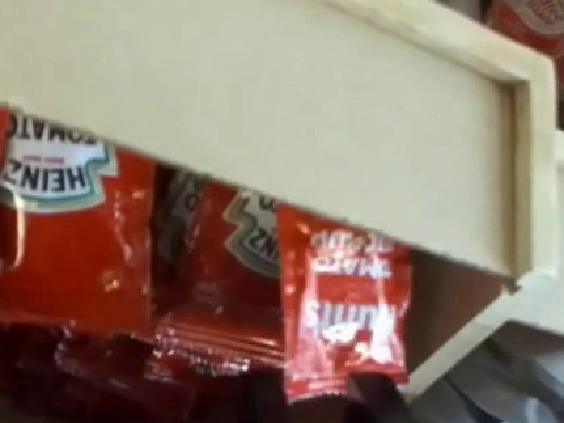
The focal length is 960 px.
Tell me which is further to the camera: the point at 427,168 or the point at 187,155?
the point at 427,168

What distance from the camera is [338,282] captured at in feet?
0.629

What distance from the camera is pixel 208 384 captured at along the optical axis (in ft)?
0.772

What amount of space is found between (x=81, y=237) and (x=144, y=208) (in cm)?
1.3

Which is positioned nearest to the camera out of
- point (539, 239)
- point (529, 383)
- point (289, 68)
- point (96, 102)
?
point (96, 102)

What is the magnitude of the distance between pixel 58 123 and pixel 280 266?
60 millimetres

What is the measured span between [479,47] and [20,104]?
9.9 centimetres

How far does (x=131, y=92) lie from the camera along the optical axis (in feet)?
0.513

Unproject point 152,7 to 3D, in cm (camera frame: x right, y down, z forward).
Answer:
(-2.2, -3.4, 16.3)

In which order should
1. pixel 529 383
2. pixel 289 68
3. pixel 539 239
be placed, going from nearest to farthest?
pixel 289 68 < pixel 539 239 < pixel 529 383

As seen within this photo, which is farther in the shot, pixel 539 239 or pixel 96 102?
pixel 539 239

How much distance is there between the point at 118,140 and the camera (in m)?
0.153

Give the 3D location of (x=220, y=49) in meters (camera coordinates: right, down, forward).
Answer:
(-0.011, -0.028, 0.169)

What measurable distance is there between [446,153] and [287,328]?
4.6cm

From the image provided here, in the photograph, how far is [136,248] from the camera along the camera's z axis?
0.575 ft

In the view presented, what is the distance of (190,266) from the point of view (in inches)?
7.61

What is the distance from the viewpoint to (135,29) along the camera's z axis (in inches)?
6.28

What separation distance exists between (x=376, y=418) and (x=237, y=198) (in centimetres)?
6.0

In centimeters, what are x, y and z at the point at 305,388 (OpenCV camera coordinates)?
(0.4, 3.4, 18.7)

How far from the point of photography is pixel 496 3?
367 millimetres

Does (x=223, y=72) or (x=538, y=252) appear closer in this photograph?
(x=223, y=72)

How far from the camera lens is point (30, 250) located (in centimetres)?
16.7
